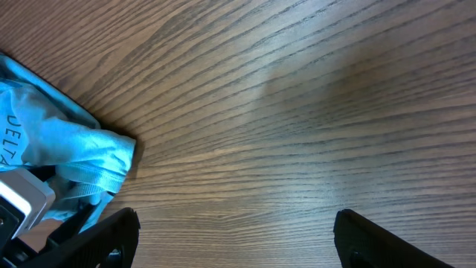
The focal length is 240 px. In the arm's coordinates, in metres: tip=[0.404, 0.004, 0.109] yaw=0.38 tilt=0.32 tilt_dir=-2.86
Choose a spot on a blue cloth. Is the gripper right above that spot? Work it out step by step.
Blue cloth: pixel (53, 134)
Where the gripper would land: (281, 123)
Offset right in the picture ≈ -0.214 m
Offset up in the picture ≈ -0.024 m
Picture right, in the arm's axes = (cos(yaw), sin(yaw)) = (cos(0.38), sin(0.38)) = (0.929, 0.371)
Picture up, in the arm's axes = (-sin(yaw), cos(yaw)) = (-0.371, 0.929)
Move = offset right * picture right + offset up * picture up = -0.214 * (0.929, 0.371) + (-0.024) * (-0.371, 0.929) = (-0.190, -0.102) m
Goal = tip + move = (0.404, 0.004) + (-0.190, -0.102) = (0.214, -0.098) m
Distance to move = sqrt((-0.190)^2 + (-0.102)^2) = 0.216 m
Lined up (within 0.02 m)? 0.216 >= 0.02, so no
